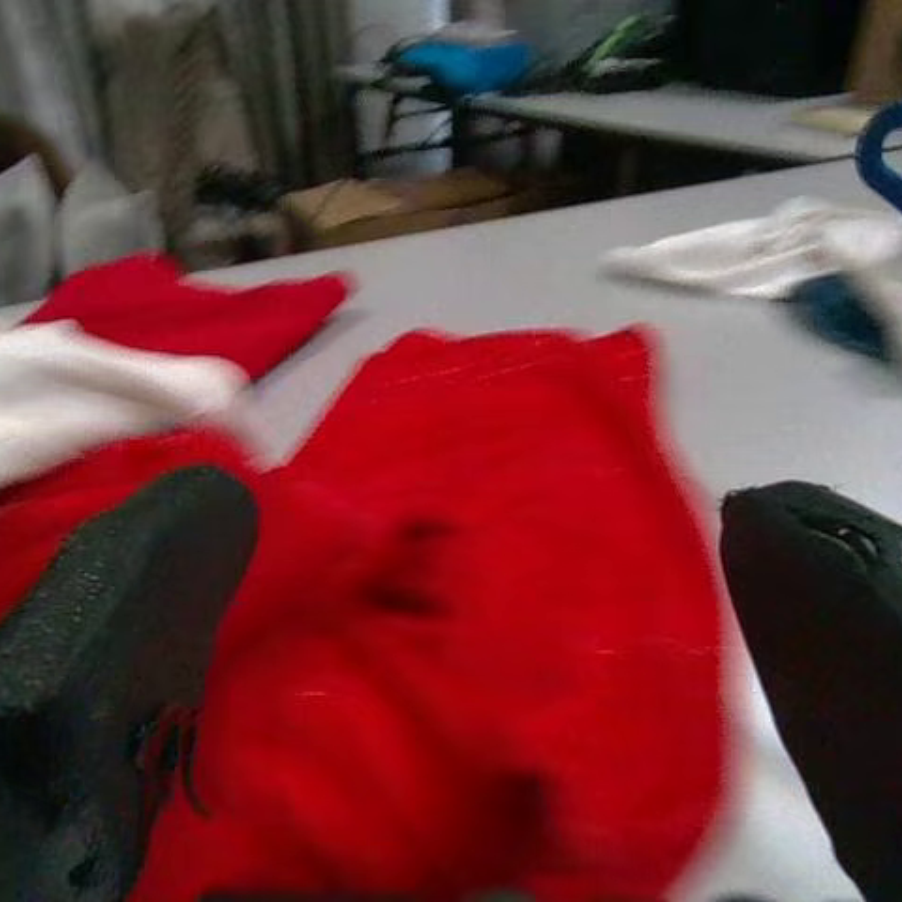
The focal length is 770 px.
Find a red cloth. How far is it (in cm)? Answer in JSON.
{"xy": [134, 301], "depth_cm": 42.2}
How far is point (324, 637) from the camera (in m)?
0.165
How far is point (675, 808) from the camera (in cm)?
17.1
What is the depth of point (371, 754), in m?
0.138
